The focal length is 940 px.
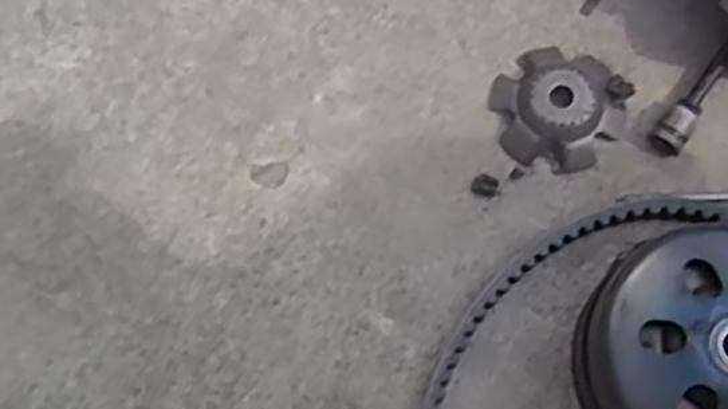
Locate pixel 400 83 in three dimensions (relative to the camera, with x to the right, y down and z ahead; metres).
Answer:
(0.023, -0.076, 0.591)

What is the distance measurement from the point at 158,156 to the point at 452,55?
0.194 metres

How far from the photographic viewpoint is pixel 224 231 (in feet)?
1.880

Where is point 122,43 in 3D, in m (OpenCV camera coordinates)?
(-0.155, -0.103, 0.612)

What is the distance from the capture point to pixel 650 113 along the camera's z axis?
1.894 feet

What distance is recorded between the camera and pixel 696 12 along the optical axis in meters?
0.592

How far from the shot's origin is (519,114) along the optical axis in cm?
56.8

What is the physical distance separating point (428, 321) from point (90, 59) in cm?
27.3

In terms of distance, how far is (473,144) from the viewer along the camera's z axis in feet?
1.897

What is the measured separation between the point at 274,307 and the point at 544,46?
23.3cm

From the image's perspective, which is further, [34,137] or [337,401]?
[34,137]

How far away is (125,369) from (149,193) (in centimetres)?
10.6

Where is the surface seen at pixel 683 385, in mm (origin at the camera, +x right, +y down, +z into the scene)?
(159, 90, 463)

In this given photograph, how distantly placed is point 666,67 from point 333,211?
22.7cm

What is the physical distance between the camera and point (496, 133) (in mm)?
576

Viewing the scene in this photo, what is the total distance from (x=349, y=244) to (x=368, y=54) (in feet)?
0.406

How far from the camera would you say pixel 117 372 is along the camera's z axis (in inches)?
21.96

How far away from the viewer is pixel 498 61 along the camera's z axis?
0.588 meters

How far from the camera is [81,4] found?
62.1 cm
